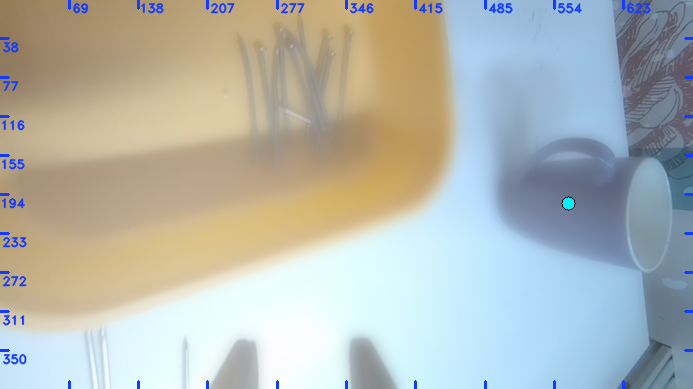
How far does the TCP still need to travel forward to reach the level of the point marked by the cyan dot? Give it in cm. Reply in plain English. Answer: It's 16.9 cm.
